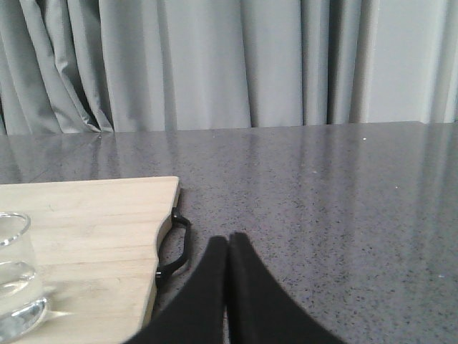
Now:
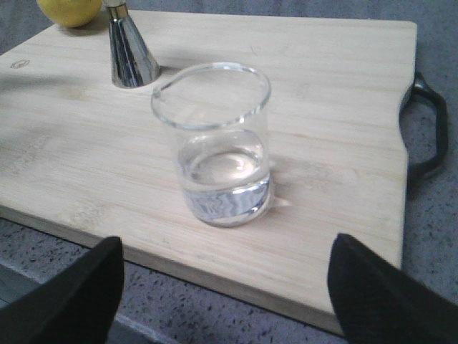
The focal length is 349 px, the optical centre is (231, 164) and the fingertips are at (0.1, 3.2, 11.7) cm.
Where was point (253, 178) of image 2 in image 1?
[26, 297]
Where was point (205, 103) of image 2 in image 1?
out of view
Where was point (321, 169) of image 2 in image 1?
[93, 283]
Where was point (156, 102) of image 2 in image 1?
out of view
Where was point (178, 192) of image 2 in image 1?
out of view
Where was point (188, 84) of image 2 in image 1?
out of view
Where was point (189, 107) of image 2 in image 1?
out of view
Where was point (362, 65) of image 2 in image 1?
[137, 207]
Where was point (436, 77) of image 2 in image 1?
[192, 209]
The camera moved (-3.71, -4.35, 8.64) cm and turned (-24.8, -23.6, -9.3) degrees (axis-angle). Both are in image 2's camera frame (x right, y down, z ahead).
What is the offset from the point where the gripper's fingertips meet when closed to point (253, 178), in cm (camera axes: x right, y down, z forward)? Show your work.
In image 1: (26, 297)
Lens distortion: small
With the camera's turn undone = (26, 297) rotated by (24.8, 23.6, 9.3) degrees = (191, 114)
Shift in y = 114 - 178 = -64 px
Pixels from centre = 114 - 164 = -50 px
Depth = (focal length * move down - pixels from centre * move ahead) / shift = (349 * (-4.35) - (-50) * 8.64) / (-64) = (-1518.15 - (-432)) / (-64) = -1086.15 / (-64) = 17.0 cm
Right of the camera = (x - centre x) * depth / focal length = (253 - 231) * 17.0 / 349 = 1.1 cm
Down from the camera = (y - centre y) * depth / focal length = (178 - 164) * 17.0 / 349 = 0.7 cm
From the fingertips = (right, down, depth) - fingertips = (1.1, 0.7, 17.0) - (0.1, 3.2, 11.7) = (1.0, -2.5, 5.3) cm
Between the fingers? no
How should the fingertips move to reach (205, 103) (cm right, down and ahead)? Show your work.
In image 1: out of view, so can't triangulate
Estimated depth: about 15.3 cm
Right of the camera = (x - centre x) * depth / focal length = (205 - 231) * 15.3 / 349 = -1.1 cm
Down from the camera = (y - centre y) * depth / focal length = (103 - 164) * 15.3 / 349 = -2.7 cm
From the fingertips = (right, down, depth) - fingertips = (-1.1, -2.7, 15.3) - (0.1, 3.2, 11.7) = (-1.2, -5.9, 3.6) cm
Between the fingers? no
